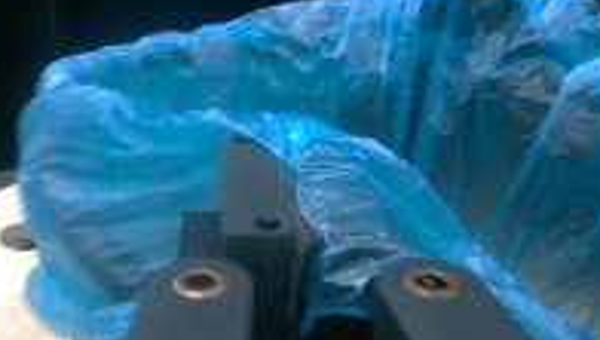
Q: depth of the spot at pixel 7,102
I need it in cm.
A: 170 cm
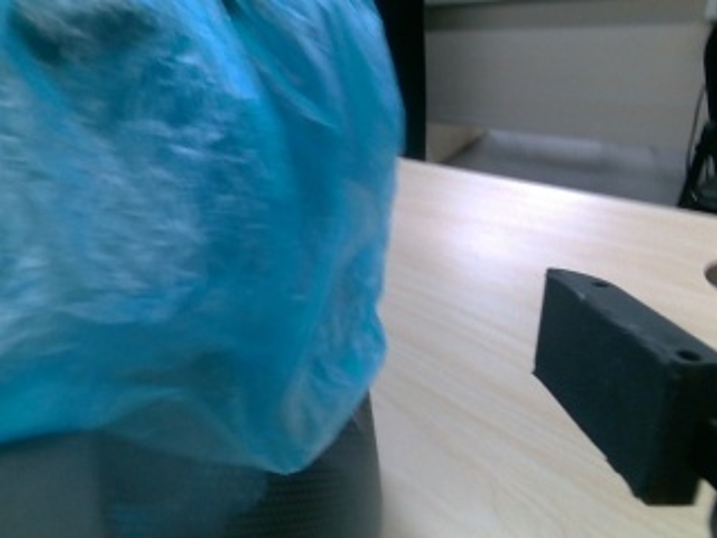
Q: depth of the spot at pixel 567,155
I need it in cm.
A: 212 cm
